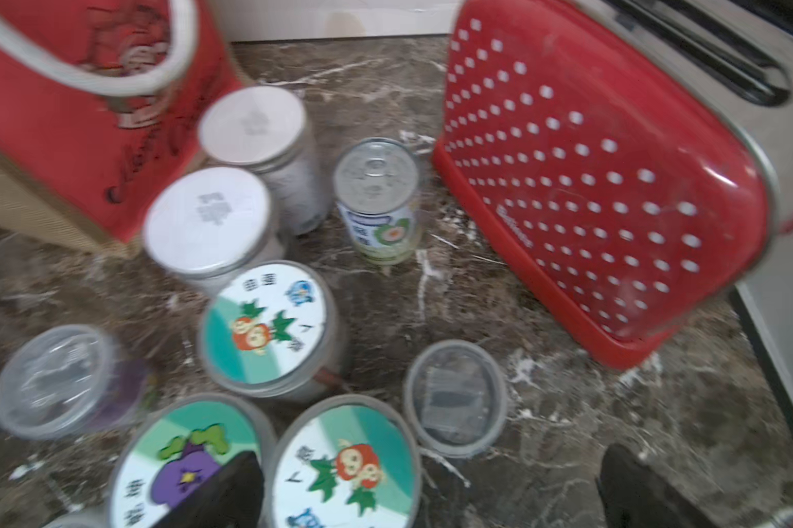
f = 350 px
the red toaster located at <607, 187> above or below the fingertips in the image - Above.
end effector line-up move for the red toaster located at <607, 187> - Right: 10.1 cm, up: 3.8 cm.
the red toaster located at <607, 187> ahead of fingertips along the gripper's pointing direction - 13.7 cm.
